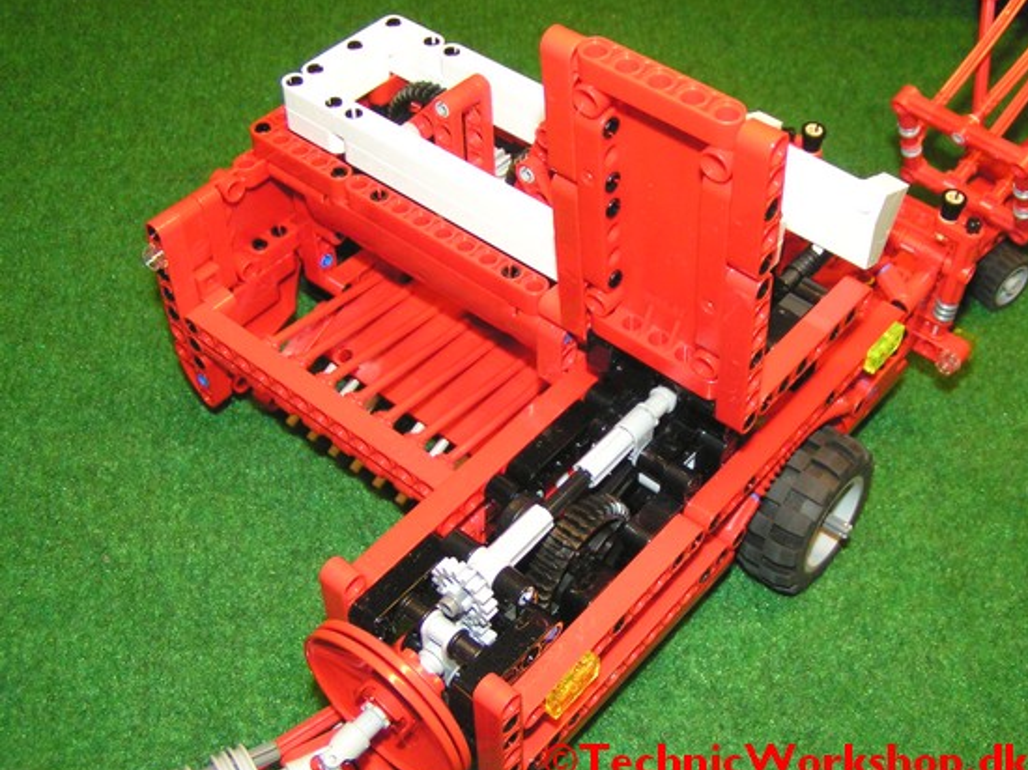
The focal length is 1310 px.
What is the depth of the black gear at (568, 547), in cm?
32.8
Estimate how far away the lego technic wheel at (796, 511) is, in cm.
35.1
